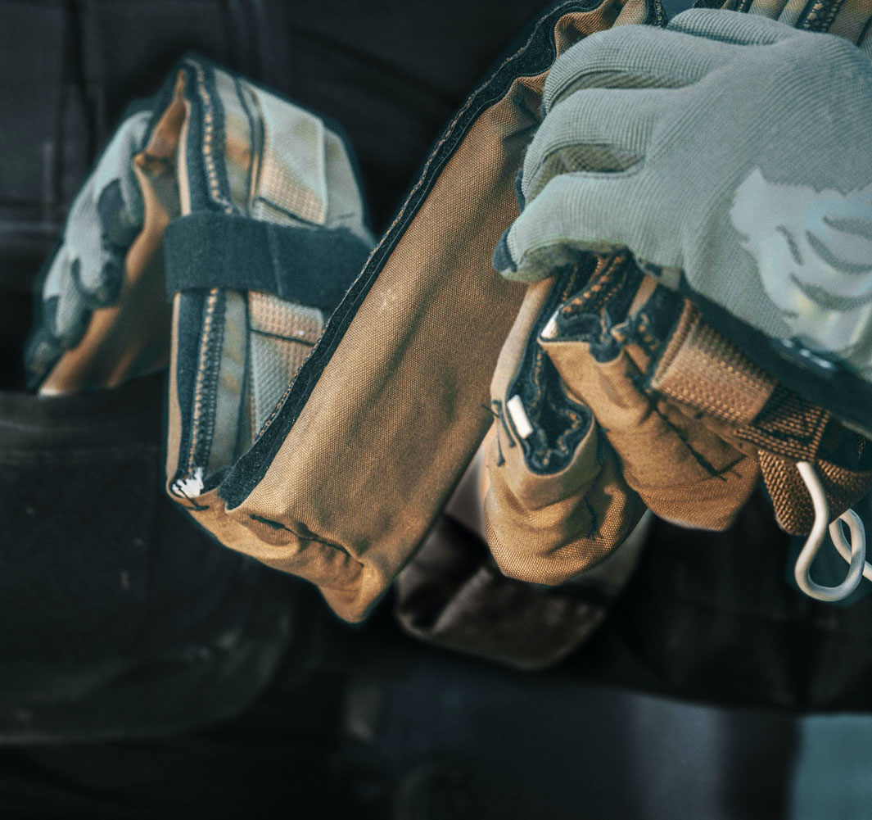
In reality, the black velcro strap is 2.5 cm wide.
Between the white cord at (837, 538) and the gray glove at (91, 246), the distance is 32.6 cm.
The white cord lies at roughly 43.4 cm from the camera.
